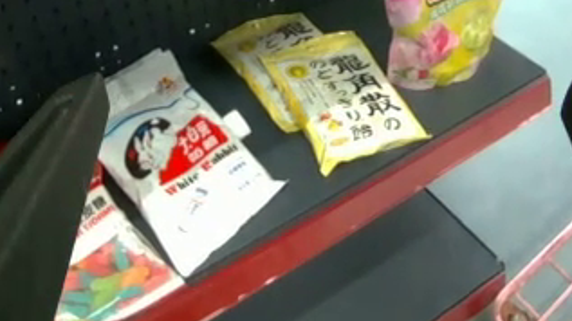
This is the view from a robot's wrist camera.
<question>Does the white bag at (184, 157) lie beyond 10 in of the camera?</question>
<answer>yes</answer>
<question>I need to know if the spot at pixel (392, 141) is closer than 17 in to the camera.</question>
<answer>no</answer>
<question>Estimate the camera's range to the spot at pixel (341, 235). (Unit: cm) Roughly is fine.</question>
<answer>about 63 cm</answer>
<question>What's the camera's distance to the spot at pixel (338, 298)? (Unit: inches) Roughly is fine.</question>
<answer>about 37 in</answer>
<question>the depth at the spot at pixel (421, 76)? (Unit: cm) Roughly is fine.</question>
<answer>about 70 cm</answer>
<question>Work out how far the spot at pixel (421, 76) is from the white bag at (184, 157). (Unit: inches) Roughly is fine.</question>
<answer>about 12 in</answer>
